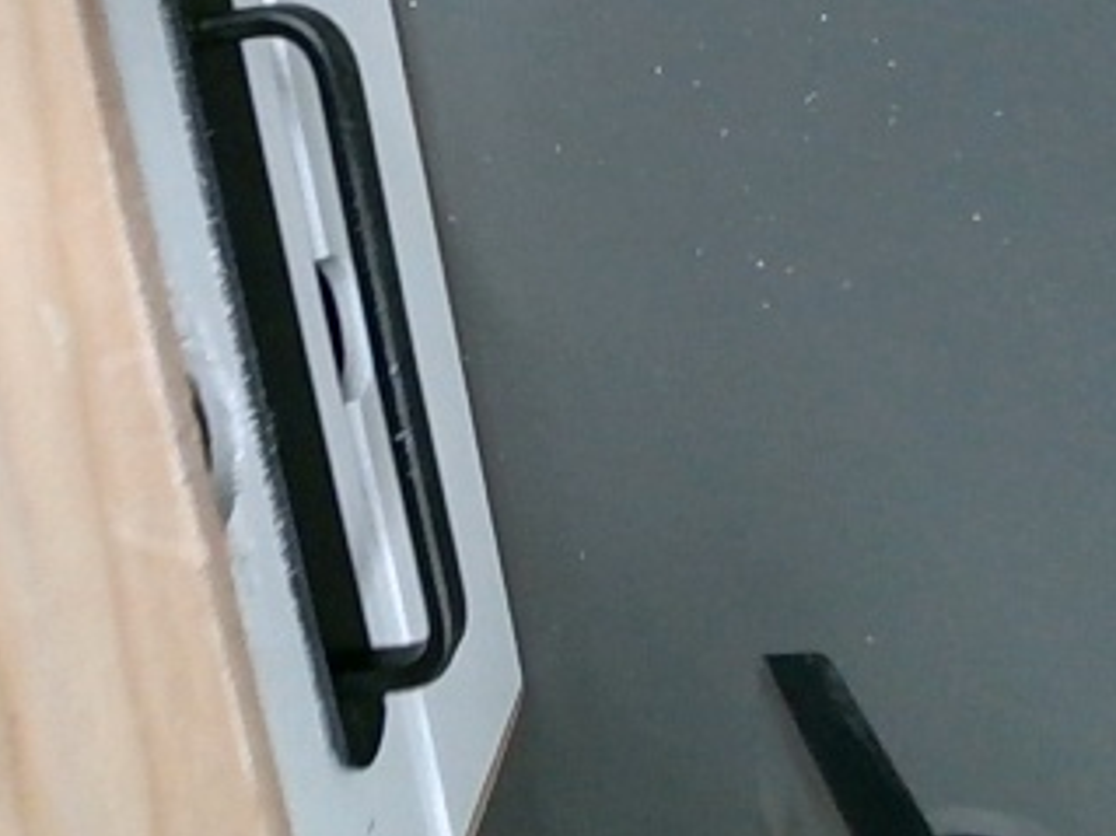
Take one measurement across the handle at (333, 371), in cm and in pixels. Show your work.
True size ≈ 17.1 cm
Opposite edges: (259, 9), (400, 691)
Size in pixels = √((400 - 259)² + (691 - 9)²) = 696 px
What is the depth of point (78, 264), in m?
0.27
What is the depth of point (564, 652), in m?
0.50
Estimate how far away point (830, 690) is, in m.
0.14
